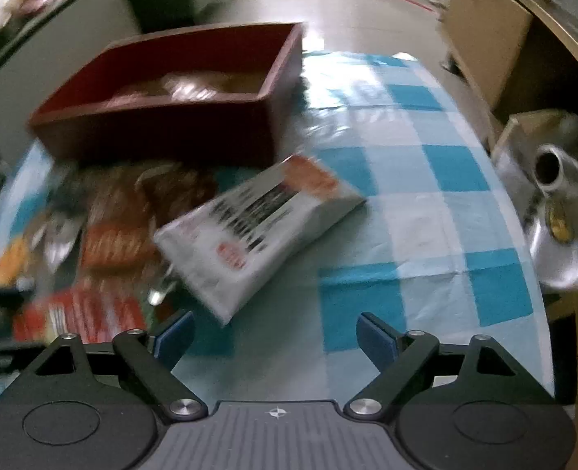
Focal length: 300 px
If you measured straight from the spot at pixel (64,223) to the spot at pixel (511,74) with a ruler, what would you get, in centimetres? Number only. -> 65.7
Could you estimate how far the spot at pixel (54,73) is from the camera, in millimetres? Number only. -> 434
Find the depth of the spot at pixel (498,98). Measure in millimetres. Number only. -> 421
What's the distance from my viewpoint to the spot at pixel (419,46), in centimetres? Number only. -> 79.6
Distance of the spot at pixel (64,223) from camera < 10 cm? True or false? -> false
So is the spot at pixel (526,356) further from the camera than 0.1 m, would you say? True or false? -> true
